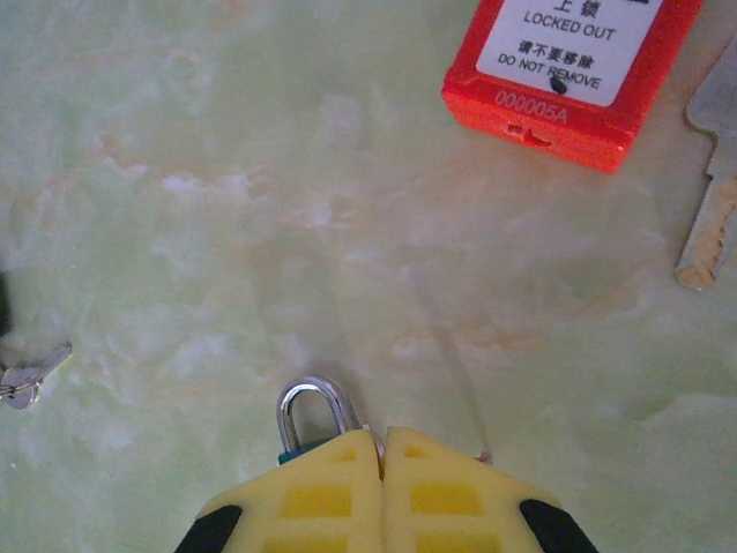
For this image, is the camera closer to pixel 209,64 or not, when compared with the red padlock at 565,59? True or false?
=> false
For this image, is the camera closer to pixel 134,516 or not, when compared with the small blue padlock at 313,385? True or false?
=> false
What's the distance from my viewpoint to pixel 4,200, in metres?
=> From where the picture was taken, pixel 4,200 is about 0.182m away.
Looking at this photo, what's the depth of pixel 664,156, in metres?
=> The distance from the camera to pixel 664,156 is 0.095m.
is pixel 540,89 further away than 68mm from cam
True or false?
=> true
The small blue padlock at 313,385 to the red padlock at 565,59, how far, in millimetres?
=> In the real scene, the small blue padlock at 313,385 and the red padlock at 565,59 are separated by 95mm, point to point.
